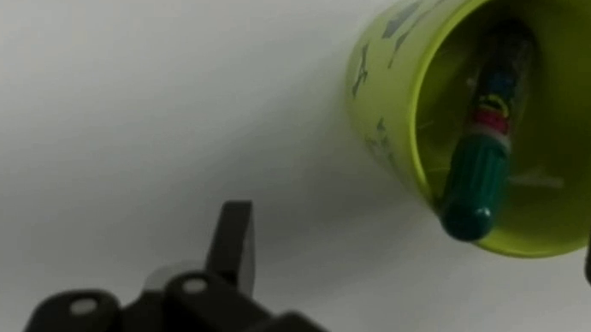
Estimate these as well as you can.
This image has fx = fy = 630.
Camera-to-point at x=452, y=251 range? Roughly 294mm
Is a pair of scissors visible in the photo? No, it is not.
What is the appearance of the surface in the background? The surface is plain, smooth and pale grey or white.
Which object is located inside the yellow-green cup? A marker with a green cap is inside the yellow-green cup.
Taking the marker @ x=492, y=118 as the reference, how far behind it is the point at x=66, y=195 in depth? Roughly 67mm
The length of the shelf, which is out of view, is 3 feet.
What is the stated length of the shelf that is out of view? 3 feet
